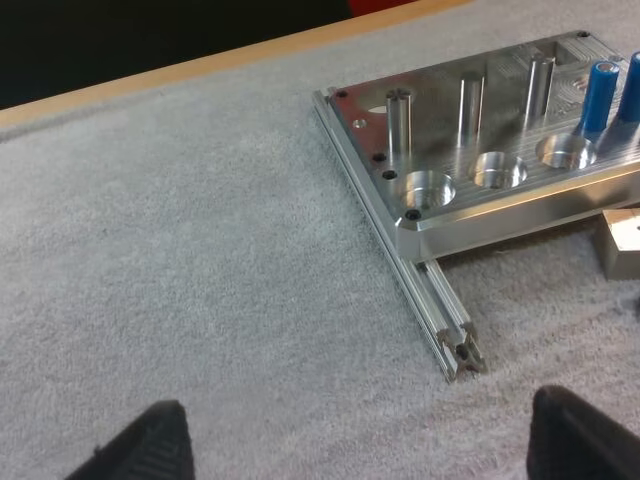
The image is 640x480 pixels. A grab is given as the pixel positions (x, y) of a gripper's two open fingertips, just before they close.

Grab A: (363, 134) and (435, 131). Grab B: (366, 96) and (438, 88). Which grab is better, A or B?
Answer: A

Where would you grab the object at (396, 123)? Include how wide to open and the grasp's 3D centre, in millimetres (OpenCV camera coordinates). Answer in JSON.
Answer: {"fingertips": [[365, 132], [433, 129]], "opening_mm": 50, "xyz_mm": [49, -88, 446]}

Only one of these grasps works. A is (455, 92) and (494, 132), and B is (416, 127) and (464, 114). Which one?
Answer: A

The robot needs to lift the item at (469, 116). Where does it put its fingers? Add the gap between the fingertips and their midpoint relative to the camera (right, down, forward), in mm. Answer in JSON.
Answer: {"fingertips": [[443, 113], [495, 114]], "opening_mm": 38, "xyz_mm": [101, -102, 452]}

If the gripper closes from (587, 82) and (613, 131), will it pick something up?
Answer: Yes

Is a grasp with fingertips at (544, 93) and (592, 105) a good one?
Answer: No

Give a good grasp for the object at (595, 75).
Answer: [[568, 104], [618, 117]]

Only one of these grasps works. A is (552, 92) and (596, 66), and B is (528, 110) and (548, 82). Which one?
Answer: B

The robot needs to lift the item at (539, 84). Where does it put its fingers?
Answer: [[506, 103], [565, 85]]

